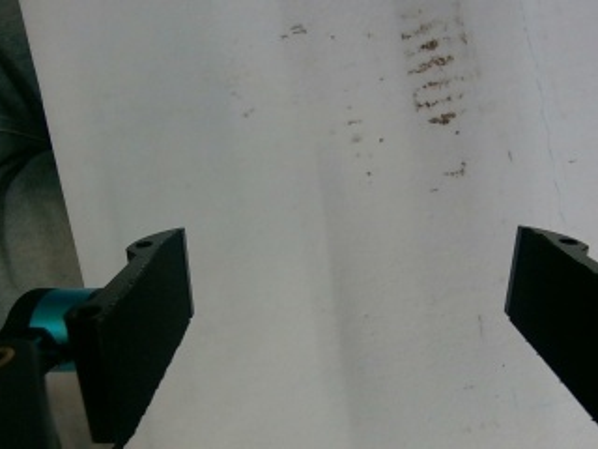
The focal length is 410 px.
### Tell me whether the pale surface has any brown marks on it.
Yes, there are brown marks on the pale surface.

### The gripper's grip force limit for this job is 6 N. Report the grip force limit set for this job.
The grip force limit is 6 N.

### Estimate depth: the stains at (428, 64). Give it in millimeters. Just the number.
250

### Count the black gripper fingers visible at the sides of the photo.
There are two black gripper fingers visible.

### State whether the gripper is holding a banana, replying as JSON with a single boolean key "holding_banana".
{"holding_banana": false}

